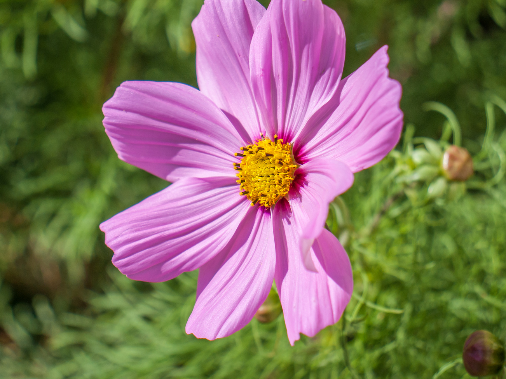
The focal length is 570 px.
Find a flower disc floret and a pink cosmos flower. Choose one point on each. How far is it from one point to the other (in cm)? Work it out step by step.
Flower disc floret: at (265, 171), depth ≈ 13.1 cm
Pink cosmos flower: at (253, 163), depth ≈ 13.2 cm
Gap across the image ≈ 0.3 cm
Depth gap = 13.2 - 13.1 = 0.1 cm
Straight-line distance = √(gap across the image² + depth gap²) = √(0.3² + 0.1²) = 0.3 cm
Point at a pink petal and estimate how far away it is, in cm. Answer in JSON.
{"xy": [295, 61], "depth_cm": 12.4}
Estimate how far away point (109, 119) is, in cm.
13.1
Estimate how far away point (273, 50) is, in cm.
12.3
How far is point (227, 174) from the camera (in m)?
0.142
